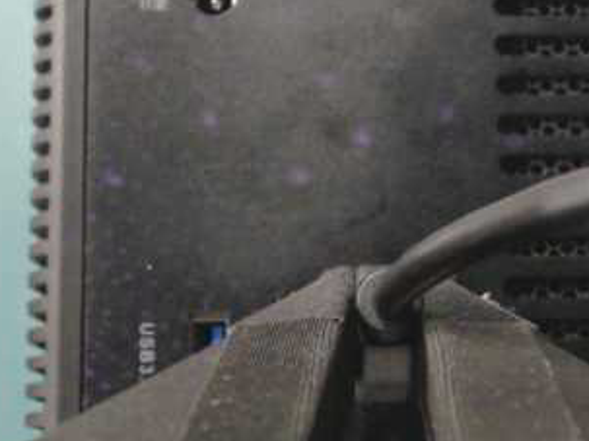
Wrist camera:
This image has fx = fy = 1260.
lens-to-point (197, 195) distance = 18.8 cm
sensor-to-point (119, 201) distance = 18.8 cm
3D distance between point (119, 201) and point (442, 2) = 5.5 cm
